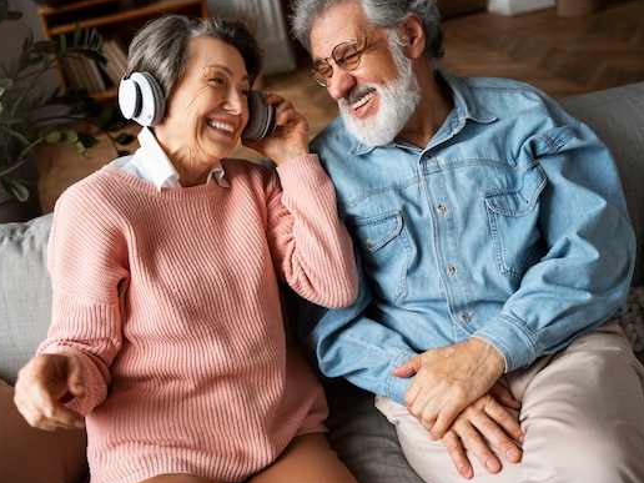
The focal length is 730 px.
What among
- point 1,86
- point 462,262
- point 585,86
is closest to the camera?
point 462,262

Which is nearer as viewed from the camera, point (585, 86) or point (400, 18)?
point (400, 18)

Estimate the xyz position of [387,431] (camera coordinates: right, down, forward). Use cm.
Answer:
(14, 41, 159)

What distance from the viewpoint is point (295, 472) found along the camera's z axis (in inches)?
54.2

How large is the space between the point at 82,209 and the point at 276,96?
1.53 ft

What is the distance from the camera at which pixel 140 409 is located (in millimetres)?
1333

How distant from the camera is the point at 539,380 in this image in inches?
55.7

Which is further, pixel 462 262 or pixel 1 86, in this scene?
pixel 1 86

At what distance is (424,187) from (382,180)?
0.09 metres

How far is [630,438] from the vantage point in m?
1.23

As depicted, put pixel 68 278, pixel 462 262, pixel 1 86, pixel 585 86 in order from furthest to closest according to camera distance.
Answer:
pixel 585 86
pixel 1 86
pixel 462 262
pixel 68 278

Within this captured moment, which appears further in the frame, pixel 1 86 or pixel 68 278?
pixel 1 86

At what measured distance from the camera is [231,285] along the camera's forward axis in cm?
138

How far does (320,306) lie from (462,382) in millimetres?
348

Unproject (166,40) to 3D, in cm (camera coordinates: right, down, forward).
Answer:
(-29, -38, 138)

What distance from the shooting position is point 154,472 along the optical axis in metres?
1.29

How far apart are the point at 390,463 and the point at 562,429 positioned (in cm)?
40

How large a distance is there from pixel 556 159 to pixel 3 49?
12.9ft

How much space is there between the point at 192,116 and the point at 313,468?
70cm

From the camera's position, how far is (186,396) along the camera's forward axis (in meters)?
1.36

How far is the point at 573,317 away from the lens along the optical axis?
4.71 feet

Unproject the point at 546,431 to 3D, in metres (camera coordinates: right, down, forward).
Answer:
(0.38, 0.33, 1.26)

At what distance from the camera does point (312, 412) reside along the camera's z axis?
153cm
